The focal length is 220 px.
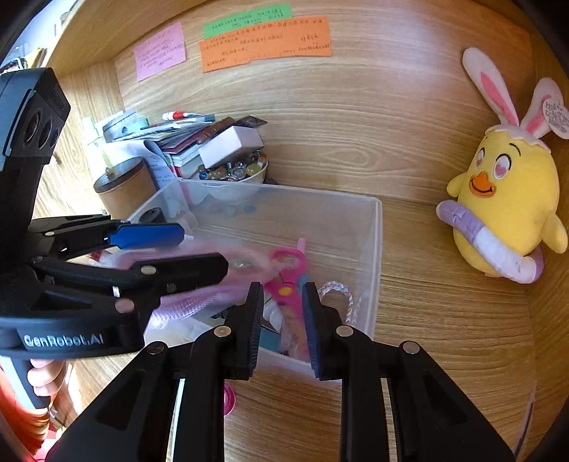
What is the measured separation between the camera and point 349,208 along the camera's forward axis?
0.207 metres

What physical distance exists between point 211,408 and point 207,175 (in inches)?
12.22

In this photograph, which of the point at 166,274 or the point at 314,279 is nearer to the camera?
the point at 166,274

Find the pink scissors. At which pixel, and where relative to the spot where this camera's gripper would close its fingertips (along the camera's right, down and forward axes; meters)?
[288,273], offset (0.005, -0.005, 0.051)

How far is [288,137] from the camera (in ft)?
1.031

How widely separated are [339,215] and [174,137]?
247 millimetres

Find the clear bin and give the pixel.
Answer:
[373,227]

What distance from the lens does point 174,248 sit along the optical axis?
0.159 meters

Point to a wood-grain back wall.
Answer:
(373,117)

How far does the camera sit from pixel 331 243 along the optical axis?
25.0 cm

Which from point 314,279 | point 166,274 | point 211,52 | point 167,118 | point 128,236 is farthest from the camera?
point 167,118

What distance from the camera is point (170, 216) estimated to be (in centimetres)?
26.9

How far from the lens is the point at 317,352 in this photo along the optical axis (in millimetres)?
71

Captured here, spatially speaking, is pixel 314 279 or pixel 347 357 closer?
pixel 347 357

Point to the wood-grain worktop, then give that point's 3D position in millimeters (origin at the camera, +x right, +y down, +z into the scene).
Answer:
(444, 320), at (163, 83, 162)

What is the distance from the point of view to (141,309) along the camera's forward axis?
64 mm

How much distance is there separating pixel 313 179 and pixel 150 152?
0.838 feet

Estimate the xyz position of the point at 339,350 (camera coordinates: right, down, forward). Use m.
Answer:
(0.022, 0.043, 0.072)

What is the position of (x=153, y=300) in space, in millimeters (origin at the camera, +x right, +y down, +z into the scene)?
(-51, 26, 75)

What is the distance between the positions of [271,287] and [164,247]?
0.090 m

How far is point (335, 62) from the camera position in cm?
21.4
